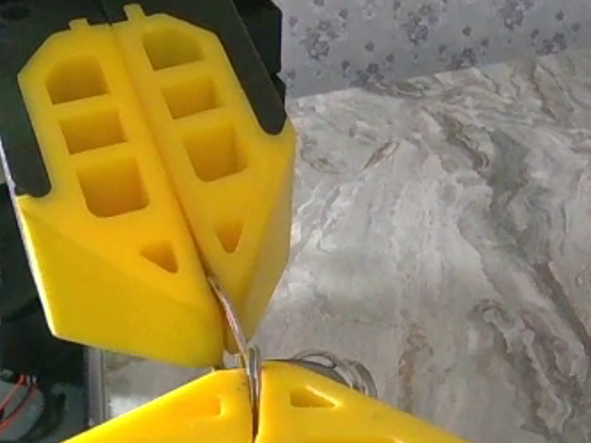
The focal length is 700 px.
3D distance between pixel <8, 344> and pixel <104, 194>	14 inches
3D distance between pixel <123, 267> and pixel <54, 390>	16 inches
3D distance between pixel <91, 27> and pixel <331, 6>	25 inches
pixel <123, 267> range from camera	4 inches
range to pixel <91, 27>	5 inches
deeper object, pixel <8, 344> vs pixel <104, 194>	pixel <8, 344>
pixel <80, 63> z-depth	5 inches
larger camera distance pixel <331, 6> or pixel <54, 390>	pixel <331, 6>
